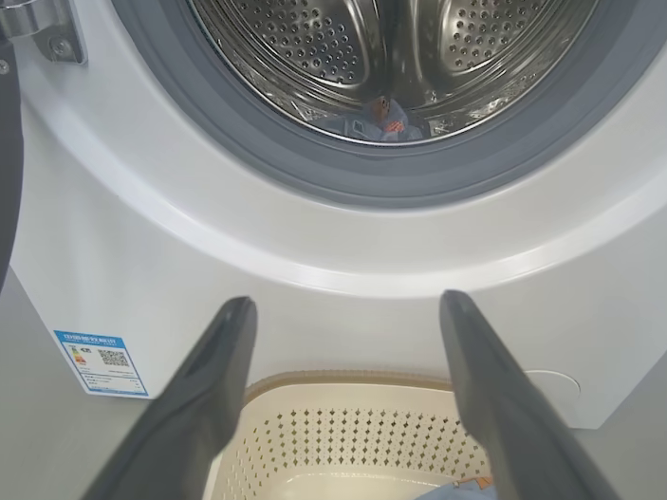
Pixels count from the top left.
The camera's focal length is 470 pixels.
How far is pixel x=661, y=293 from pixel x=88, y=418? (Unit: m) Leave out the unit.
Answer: 0.573
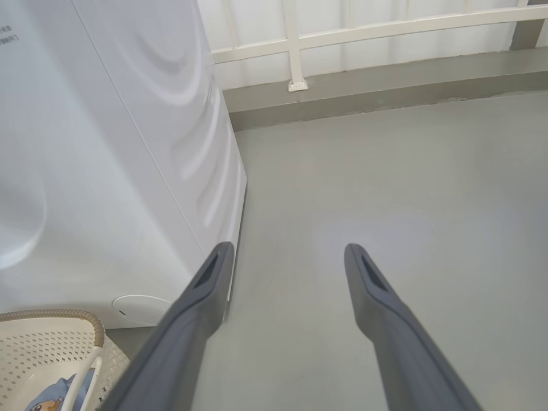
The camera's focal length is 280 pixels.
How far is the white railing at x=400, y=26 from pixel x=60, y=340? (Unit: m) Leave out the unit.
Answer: 1.187
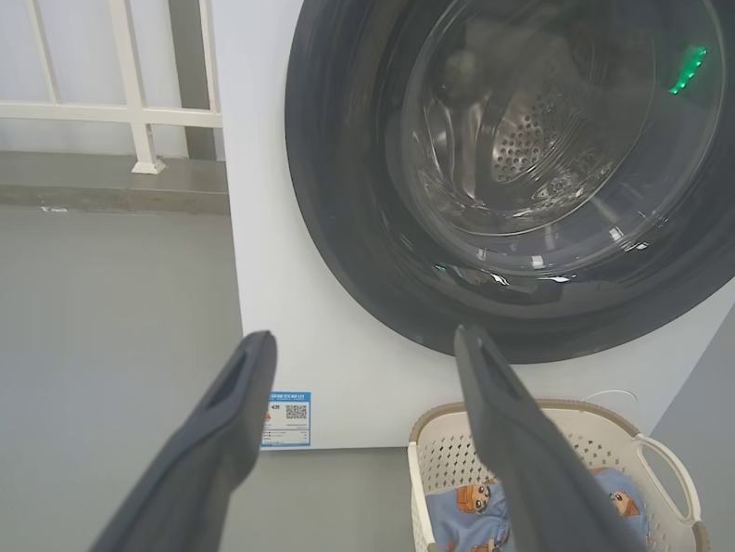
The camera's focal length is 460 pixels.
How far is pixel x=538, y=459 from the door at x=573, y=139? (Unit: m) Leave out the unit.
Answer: 0.455
